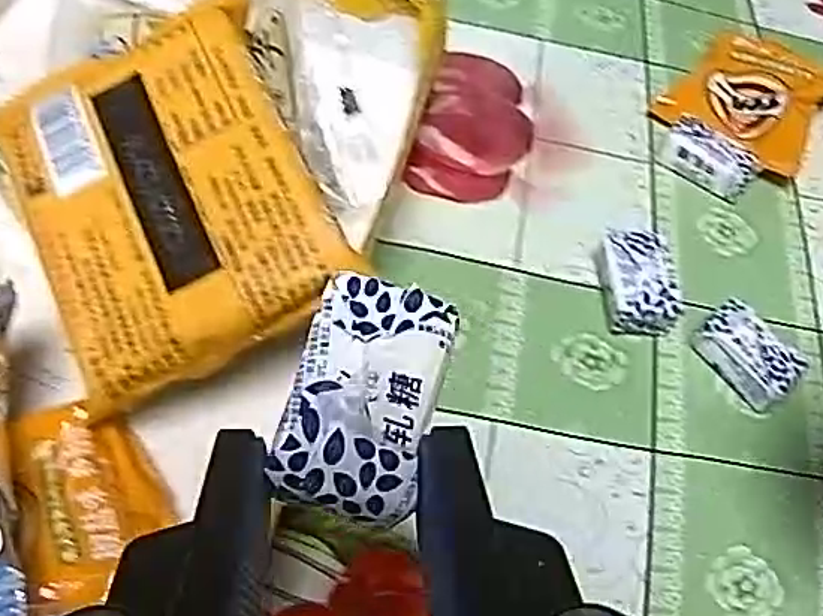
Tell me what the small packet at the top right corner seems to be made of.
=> Thin plastic film
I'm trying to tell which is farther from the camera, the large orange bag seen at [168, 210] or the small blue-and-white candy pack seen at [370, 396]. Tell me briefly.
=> The farther one is the large orange bag.
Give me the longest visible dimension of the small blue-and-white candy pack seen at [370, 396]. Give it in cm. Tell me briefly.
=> Best guess, 3.4 cm.
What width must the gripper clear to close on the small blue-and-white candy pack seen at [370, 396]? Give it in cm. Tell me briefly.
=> About 2.0 cm.
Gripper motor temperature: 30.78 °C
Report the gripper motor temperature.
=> 30.78 °C
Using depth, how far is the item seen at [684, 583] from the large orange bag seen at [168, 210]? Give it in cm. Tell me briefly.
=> Somewhere around 16.3 cm.
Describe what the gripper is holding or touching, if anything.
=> The gripper is holding a small white packet with a dark blue leaf pattern.
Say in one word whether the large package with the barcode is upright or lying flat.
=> Flat
